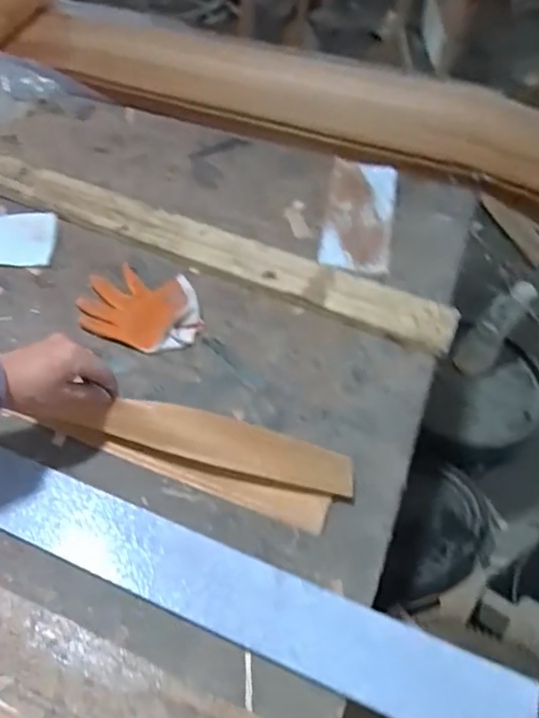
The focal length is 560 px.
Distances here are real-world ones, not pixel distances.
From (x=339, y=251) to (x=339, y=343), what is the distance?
0.173 meters

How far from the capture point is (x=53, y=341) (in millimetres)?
520

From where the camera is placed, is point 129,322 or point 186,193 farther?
point 186,193

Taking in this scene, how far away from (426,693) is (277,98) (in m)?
1.011

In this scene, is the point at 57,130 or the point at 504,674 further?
the point at 57,130

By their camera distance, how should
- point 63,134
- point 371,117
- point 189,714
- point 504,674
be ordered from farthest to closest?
point 371,117 → point 63,134 → point 504,674 → point 189,714

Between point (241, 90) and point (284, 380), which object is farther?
point (241, 90)

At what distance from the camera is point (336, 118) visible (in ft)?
3.708

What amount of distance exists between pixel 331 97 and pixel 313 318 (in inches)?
22.42

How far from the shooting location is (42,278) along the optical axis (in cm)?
75.5

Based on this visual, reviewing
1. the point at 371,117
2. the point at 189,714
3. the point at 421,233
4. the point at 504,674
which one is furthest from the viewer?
the point at 371,117

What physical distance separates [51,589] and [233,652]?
18.6cm

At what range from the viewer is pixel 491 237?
86.90 inches

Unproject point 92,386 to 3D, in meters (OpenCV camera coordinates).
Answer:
(-0.183, 0.029, 0.548)

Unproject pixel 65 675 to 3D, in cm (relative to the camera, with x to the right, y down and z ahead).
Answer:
(-17.9, 27.7, 44.6)

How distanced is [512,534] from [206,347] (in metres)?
1.168

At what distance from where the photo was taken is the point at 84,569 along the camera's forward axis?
52.0 cm

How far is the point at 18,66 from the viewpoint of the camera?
1014 millimetres

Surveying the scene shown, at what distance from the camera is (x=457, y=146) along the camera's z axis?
1.086 meters

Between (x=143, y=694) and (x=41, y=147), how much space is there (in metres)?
0.851

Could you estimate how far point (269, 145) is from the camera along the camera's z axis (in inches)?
38.37

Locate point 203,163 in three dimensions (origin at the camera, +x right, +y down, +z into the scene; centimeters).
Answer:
(-12.0, -31.4, 94.2)

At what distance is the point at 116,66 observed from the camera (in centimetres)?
110.4
